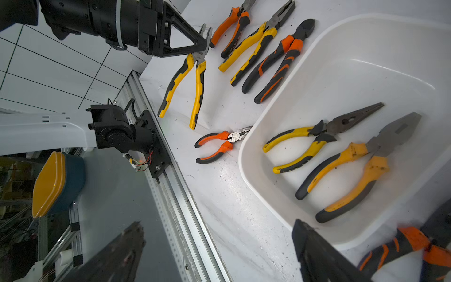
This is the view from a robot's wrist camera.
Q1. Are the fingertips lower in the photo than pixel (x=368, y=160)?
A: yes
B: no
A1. A: yes

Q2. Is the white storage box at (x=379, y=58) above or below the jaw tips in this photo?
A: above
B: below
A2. A: above

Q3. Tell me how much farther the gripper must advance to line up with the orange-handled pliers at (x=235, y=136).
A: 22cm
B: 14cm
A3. A: 22cm

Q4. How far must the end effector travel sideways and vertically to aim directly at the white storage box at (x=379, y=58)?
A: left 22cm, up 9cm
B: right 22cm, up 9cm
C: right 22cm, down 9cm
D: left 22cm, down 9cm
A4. B: right 22cm, up 9cm

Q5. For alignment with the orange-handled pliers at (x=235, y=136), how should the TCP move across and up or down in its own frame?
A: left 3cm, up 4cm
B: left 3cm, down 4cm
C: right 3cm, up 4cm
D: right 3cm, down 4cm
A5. D: right 3cm, down 4cm

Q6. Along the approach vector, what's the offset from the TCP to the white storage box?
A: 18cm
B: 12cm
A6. A: 18cm

